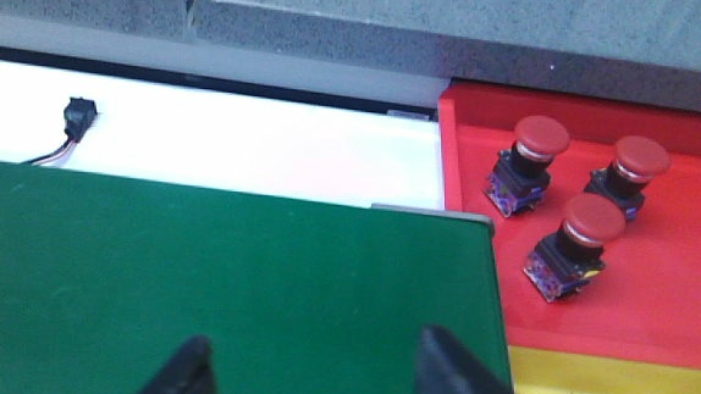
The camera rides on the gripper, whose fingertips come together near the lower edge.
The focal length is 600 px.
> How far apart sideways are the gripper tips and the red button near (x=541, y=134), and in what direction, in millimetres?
Right: 157 millimetres.
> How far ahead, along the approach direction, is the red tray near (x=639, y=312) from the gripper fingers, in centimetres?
Approximately 27.6 centimetres.
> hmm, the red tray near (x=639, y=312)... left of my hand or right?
Right.
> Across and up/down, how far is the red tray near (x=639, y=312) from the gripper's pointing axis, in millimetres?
Right: 225 millimetres, down: 143 millimetres.
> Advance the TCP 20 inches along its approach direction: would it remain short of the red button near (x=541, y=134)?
Nope.
